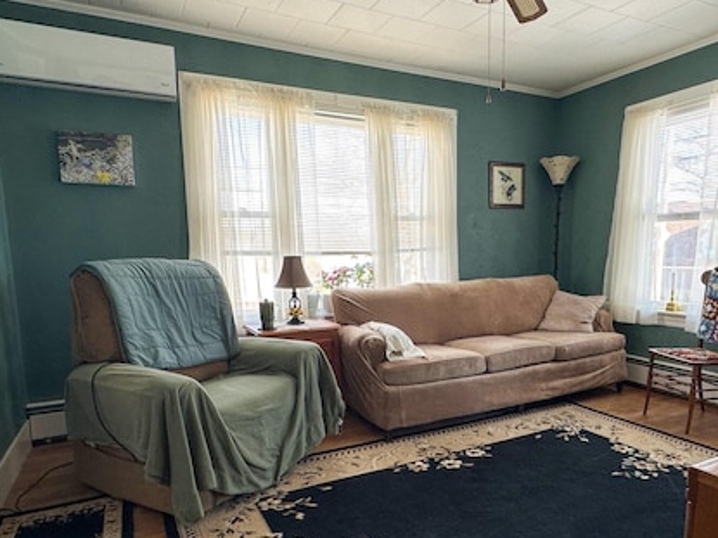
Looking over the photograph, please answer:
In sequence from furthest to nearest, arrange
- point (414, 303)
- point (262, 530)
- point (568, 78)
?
point (568, 78) → point (414, 303) → point (262, 530)

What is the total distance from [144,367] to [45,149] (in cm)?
172

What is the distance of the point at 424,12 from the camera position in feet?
10.7

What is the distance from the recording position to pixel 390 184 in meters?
4.13

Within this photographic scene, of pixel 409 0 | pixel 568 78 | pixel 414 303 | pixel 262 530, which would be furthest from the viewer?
pixel 568 78

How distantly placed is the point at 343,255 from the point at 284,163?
794 millimetres

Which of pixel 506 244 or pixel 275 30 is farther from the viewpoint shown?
pixel 506 244

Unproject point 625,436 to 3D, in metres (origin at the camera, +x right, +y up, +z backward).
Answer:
(1.61, -1.01, -2.86)

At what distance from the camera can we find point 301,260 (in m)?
3.62

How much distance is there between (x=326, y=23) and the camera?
3.48 meters

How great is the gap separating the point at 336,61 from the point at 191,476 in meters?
3.15

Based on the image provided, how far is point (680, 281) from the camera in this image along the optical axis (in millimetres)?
3701

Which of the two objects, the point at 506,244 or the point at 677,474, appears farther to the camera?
the point at 506,244

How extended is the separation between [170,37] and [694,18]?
11.0 ft

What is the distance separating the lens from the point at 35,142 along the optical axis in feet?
10.9

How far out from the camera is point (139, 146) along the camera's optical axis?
3.52 m

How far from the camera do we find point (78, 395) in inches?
92.6

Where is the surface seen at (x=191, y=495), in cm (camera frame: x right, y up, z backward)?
(-64, -88, -196)

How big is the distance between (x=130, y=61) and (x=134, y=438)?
2324 mm

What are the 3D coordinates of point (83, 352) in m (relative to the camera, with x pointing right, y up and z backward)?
(-1.30, -0.41, -2.55)

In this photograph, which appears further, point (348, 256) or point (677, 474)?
point (348, 256)

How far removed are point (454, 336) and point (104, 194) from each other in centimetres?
255

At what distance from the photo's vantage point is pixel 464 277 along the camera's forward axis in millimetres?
4478
